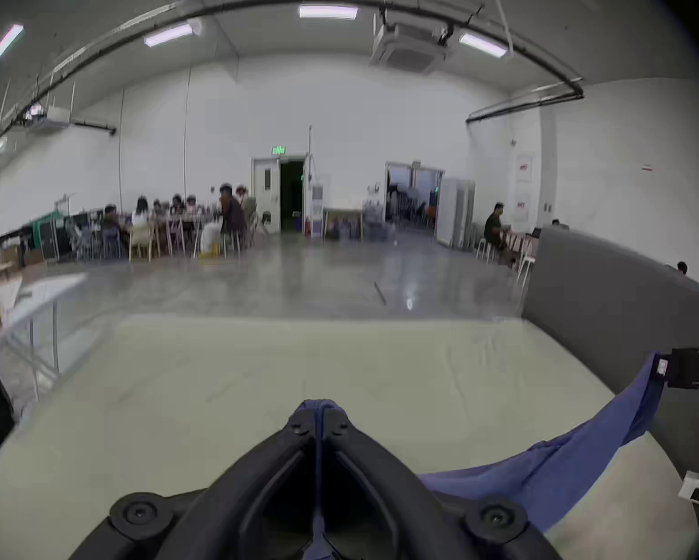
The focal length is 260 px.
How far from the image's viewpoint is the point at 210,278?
3.034 m

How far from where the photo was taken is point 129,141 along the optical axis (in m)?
4.914

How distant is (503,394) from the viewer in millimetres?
617

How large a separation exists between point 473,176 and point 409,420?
319.83 inches

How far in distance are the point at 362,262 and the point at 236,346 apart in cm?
364.1

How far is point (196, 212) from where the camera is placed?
405.7 centimetres

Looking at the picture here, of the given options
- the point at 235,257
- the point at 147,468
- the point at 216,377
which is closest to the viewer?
the point at 147,468

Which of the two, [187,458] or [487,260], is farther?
[487,260]

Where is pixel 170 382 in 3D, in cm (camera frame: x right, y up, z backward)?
(-49.4, -27.9, -55.1)

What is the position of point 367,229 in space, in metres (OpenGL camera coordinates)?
(0.465, 1.260, -6.327)

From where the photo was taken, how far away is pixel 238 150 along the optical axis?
5.812 metres

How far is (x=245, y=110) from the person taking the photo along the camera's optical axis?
17.975 ft

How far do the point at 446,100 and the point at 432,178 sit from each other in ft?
8.190

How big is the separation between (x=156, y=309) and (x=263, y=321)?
189.8cm

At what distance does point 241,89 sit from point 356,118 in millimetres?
3233

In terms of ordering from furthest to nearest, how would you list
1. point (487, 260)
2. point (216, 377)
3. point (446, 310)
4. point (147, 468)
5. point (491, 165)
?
1. point (491, 165)
2. point (487, 260)
3. point (446, 310)
4. point (216, 377)
5. point (147, 468)

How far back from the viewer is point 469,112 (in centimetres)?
623.9

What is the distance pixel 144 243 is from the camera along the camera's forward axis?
370.5 cm

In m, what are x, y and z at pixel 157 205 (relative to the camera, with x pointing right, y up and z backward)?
(-4.705, 2.004, -5.023)

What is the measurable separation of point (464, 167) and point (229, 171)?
261.73 inches

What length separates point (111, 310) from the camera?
1857 mm

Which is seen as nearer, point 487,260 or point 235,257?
point 235,257

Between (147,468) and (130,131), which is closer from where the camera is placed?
(147,468)
